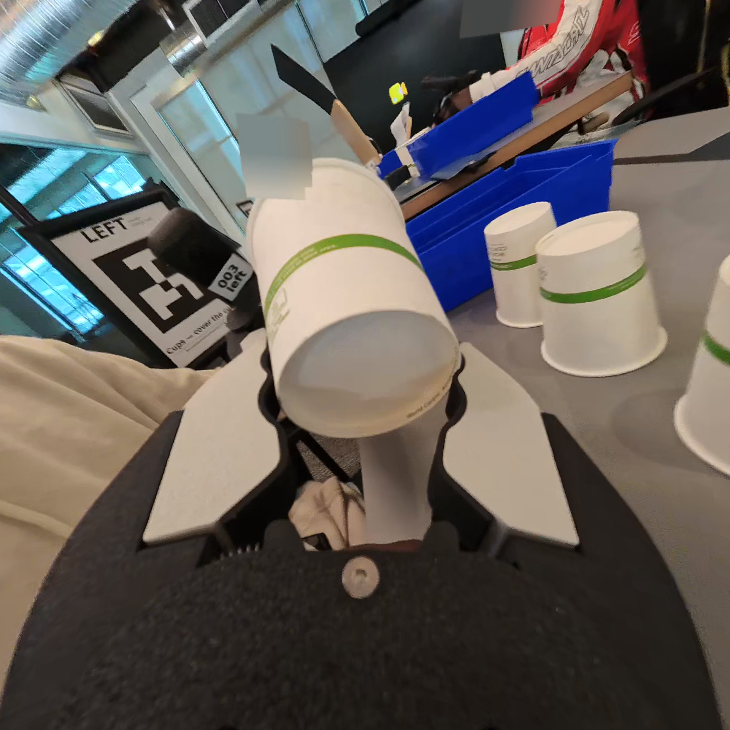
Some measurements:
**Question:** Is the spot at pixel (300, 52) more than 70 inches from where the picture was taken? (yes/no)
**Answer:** Yes.

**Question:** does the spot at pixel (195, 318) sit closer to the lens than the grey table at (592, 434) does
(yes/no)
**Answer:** No.

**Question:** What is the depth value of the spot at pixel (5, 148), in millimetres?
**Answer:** 2946 millimetres.

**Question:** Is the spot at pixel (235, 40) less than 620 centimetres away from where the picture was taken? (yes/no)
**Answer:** Yes.

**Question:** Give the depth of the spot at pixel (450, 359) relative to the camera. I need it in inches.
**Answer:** 4.1 inches.

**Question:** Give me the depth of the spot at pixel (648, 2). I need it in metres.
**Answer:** 1.067 metres.

